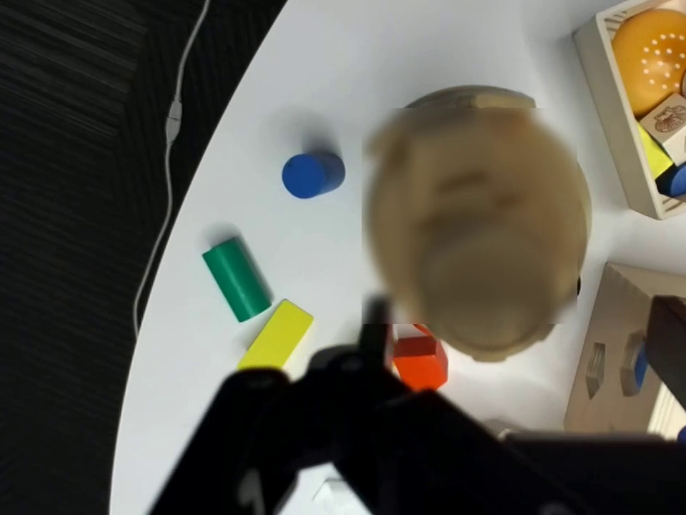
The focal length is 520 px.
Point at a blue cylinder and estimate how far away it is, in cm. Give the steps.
Pixel: (313, 170)
Opposite edges: (310, 152), (317, 195)
Size in pixels = √((317 − 310)² + (195 − 152)²) = 44 px
Physical size ≈ 2.8 cm
Depth = focal length × physical size ÷ size in pixels = 520 × 2.8 ÷ 44 = 33.1 cm
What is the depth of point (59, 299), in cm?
130.8
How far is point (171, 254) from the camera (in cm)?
42.6
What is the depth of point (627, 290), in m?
0.35
